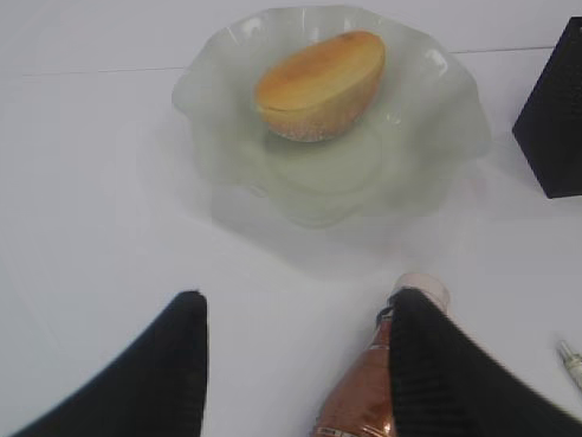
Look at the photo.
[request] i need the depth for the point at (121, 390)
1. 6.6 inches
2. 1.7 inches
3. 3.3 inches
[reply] 3
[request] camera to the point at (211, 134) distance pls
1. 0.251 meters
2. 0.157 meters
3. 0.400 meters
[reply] 3
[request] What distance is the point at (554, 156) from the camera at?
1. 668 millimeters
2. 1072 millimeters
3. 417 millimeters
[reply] 3
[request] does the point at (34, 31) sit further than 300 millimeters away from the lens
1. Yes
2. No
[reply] 1
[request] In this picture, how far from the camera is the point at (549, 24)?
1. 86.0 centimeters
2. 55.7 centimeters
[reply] 2
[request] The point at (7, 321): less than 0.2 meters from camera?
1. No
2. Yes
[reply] 1
